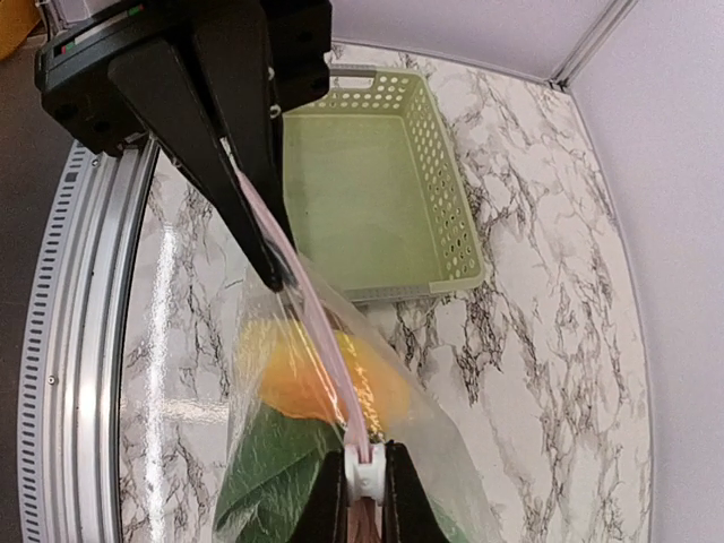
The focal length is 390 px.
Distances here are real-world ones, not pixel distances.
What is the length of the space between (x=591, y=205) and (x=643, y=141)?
6.18 inches

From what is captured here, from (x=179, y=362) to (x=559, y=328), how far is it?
0.462 metres

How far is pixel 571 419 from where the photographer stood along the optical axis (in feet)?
1.387

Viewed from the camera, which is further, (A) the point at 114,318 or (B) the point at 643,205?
(B) the point at 643,205

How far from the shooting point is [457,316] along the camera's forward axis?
1.449 feet

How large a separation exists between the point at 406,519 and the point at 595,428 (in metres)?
0.507

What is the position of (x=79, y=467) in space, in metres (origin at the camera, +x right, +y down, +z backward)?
(-0.289, 0.211, -0.305)

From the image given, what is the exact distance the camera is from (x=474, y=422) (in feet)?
1.319

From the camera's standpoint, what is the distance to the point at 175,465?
1.088 ft

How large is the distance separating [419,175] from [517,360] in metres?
0.264

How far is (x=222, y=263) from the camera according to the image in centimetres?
41.3

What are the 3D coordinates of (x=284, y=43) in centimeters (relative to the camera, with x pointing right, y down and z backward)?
(-2.4, -7.9, -12.0)

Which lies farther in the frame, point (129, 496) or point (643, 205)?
point (643, 205)

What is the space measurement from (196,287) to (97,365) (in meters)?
0.142

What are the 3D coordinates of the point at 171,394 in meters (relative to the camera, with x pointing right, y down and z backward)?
(-0.185, 0.128, -0.356)

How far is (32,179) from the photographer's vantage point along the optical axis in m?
0.397

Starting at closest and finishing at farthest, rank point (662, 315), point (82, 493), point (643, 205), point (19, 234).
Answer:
point (82, 493)
point (19, 234)
point (662, 315)
point (643, 205)

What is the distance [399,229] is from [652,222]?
43.1 centimetres

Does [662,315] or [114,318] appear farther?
[662,315]

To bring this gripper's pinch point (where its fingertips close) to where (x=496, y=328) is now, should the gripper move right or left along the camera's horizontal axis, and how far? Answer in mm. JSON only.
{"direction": "right", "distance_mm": 171}

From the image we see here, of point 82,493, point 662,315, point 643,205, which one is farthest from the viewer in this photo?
point 643,205

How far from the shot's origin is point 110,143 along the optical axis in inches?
4.89

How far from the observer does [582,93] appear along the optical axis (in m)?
0.650

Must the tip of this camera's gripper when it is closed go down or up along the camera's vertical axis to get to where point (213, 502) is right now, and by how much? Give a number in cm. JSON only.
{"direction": "down", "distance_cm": 18.3}

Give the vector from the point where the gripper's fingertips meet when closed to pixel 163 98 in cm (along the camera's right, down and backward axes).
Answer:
(-5.0, -9.6, 0.7)

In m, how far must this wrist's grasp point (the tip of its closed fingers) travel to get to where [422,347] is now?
0.338

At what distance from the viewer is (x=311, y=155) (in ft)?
1.565
